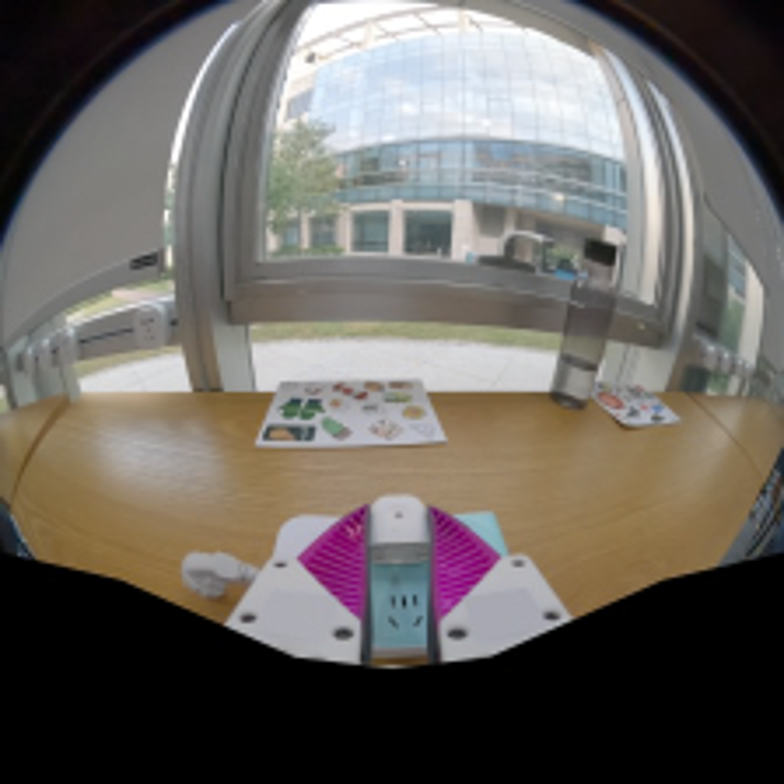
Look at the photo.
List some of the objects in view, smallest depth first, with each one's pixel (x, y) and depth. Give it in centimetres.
- white power plug: [208, 575]; 13.6 cm
- clear water bottle: [593, 295]; 33.6 cm
- white power plug: [152, 323]; 36.6 cm
- sticker sheet: [397, 411]; 38.4 cm
- sticker sheet: [631, 404]; 42.3 cm

